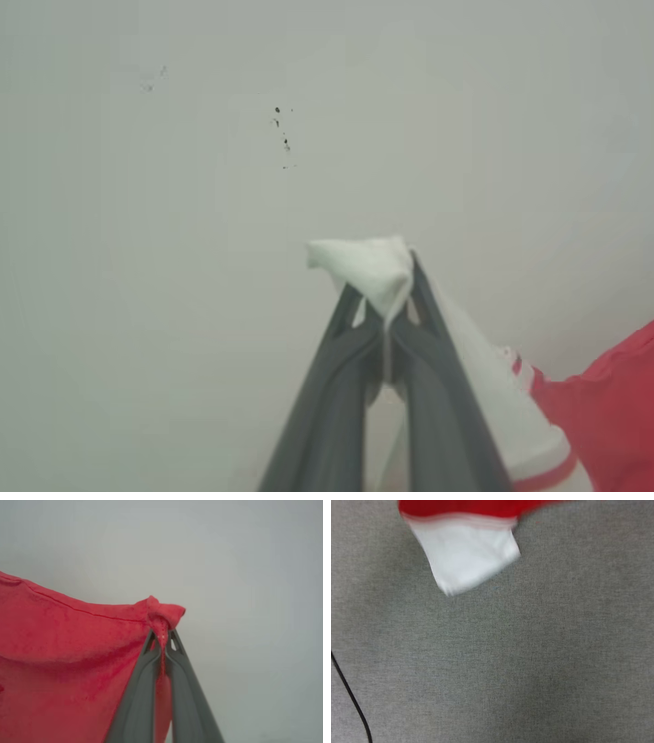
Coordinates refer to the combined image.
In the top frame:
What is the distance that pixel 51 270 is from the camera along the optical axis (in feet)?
1.174

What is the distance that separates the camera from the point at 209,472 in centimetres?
38.0

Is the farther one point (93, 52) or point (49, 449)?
point (93, 52)

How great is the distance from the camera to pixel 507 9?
441 mm

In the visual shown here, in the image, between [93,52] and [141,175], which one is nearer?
[141,175]

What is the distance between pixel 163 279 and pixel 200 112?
13.7cm

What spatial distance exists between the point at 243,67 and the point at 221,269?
0.175 m

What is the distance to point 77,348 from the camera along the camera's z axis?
36.3 cm

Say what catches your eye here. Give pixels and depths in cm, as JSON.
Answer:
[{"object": "pale plain wall", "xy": [184, 148], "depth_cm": 37.5}]

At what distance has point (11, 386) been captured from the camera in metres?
0.360

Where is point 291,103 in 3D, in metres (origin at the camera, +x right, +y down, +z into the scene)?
(-0.030, -0.124, 0.398)

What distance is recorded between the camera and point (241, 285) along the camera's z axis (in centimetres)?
37.5

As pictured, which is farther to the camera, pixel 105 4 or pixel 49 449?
pixel 105 4

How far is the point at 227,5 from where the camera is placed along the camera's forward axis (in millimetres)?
417

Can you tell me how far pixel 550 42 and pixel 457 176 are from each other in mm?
186

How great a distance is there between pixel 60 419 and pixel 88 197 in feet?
0.545

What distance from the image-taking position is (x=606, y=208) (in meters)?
0.481

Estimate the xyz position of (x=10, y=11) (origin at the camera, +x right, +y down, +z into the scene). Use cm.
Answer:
(-26.4, -19.7, 40.5)
